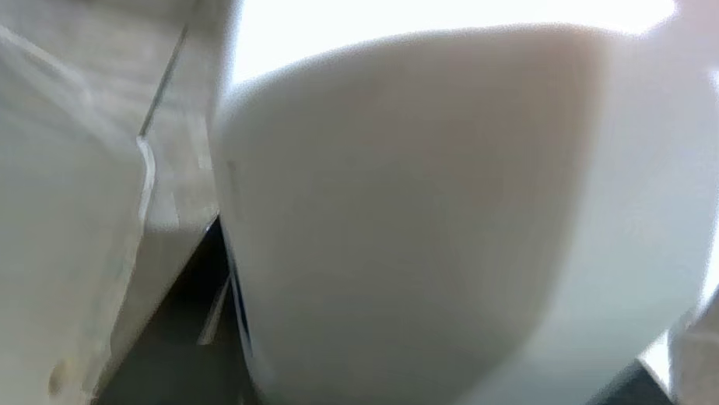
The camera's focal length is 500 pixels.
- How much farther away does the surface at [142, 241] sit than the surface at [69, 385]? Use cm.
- Compared with the surface at [69, 385], the surface at [142, 241] is farther from the lens by 4.3 centimetres.
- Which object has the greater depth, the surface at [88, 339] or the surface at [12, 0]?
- For the surface at [88, 339] versus the surface at [12, 0], the deeper object is the surface at [12, 0].
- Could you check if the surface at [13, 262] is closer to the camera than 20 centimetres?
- no
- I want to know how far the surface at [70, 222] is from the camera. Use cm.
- In camera coordinates, the surface at [70, 222] has a depth of 26.6 centimetres.
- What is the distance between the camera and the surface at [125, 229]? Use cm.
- The camera is separated from the surface at [125, 229] by 27.5 centimetres.
